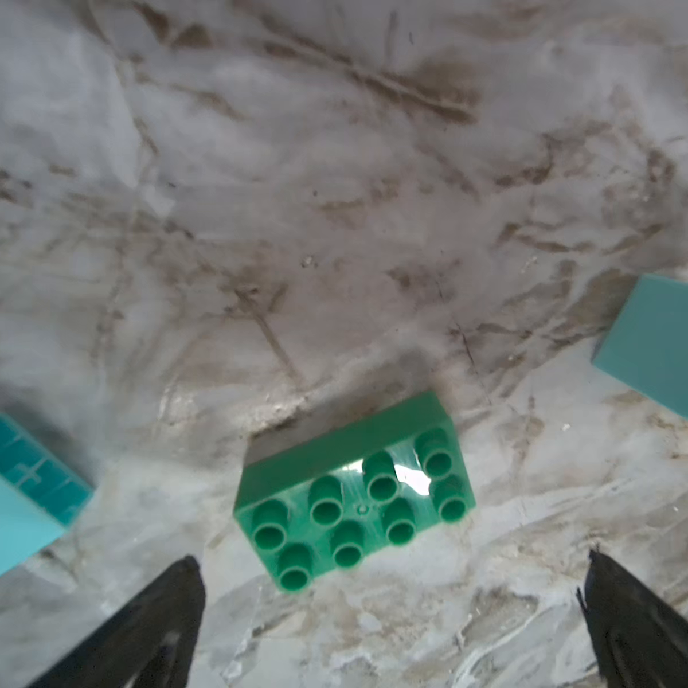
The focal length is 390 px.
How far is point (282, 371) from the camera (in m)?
0.115
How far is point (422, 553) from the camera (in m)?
0.150
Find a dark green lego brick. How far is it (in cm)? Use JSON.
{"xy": [339, 497], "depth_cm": 10.6}
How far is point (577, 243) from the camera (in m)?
0.121
